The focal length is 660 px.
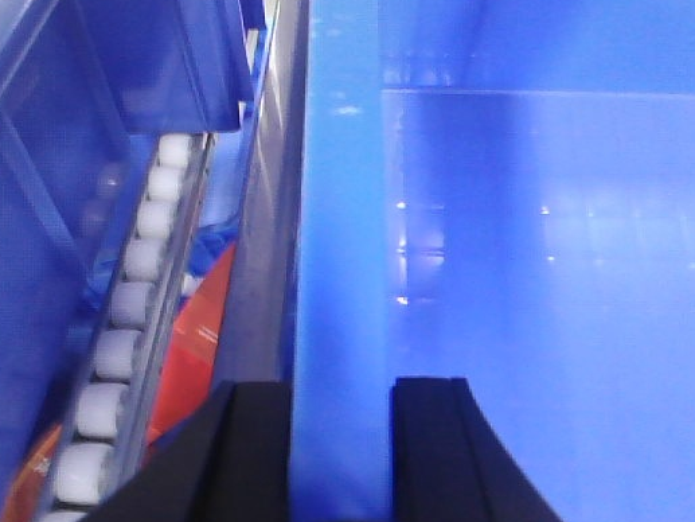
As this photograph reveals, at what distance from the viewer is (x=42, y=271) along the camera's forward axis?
36.0 centimetres

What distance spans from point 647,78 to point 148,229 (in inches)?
13.05

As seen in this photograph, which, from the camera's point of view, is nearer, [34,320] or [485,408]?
[485,408]

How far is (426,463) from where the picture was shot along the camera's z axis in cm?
8.9

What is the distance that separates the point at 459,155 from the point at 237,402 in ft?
0.778

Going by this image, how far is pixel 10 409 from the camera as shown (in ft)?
1.130

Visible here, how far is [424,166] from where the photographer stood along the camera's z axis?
0.318 meters

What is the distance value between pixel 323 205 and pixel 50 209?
0.891 feet

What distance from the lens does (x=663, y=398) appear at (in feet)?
0.905

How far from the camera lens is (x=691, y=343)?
0.287m

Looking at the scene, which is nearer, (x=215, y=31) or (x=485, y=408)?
(x=485, y=408)

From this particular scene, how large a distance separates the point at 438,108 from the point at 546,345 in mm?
127

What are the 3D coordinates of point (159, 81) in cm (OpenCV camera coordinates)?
(-13.5, -12.9, 46.9)

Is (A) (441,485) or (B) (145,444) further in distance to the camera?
(B) (145,444)

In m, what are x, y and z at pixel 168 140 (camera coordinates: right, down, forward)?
(-0.146, -0.098, 0.534)

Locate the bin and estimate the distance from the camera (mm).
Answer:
(588, 275), 297 mm

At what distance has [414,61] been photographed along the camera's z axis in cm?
32.2

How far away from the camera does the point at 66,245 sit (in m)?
0.385
